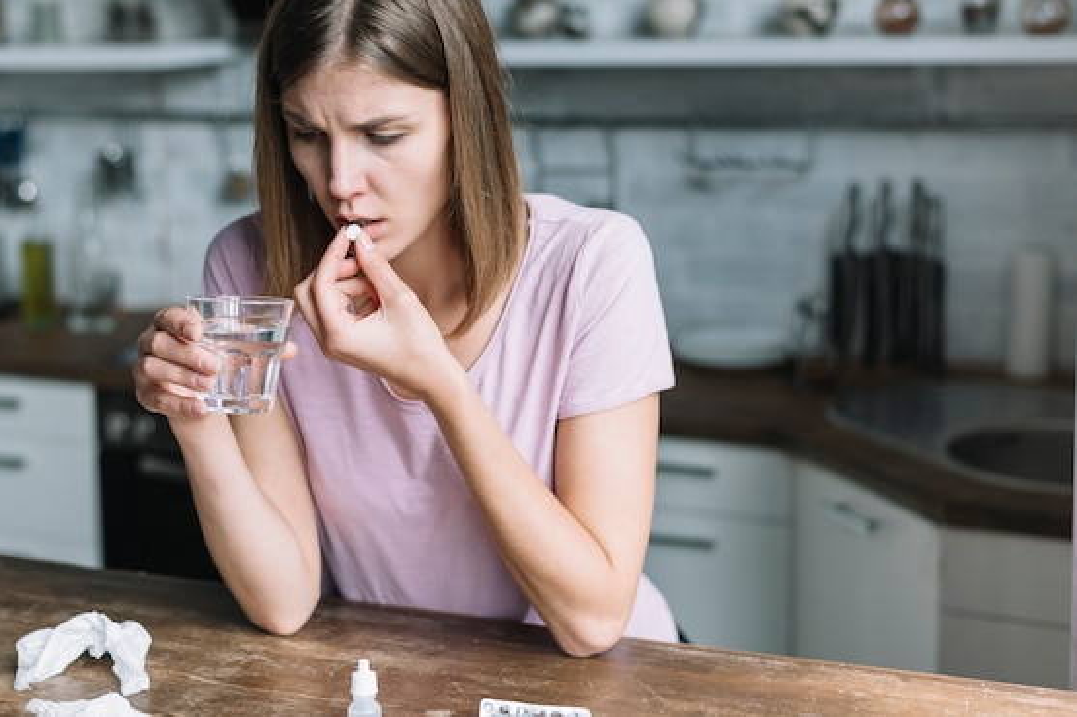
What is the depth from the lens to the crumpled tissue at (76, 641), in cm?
153.6
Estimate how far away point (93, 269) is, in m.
3.99
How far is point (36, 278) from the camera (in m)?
3.90
